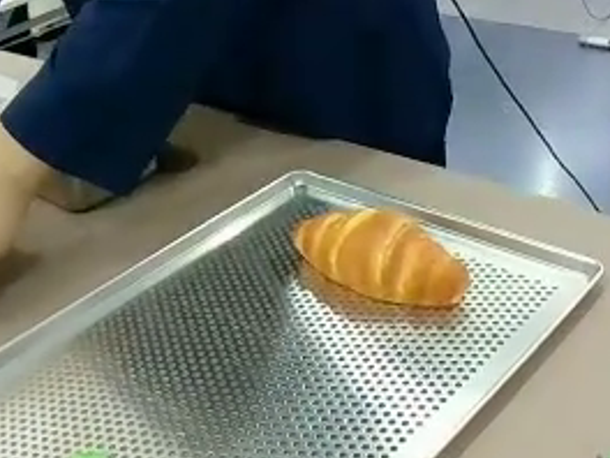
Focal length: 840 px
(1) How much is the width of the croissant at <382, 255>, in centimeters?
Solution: 6.2 centimeters
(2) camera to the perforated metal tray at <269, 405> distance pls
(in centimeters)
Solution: 50.7 centimeters
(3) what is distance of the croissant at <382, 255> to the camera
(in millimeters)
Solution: 570 millimeters
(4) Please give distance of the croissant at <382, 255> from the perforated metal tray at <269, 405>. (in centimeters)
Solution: 13.2 centimeters
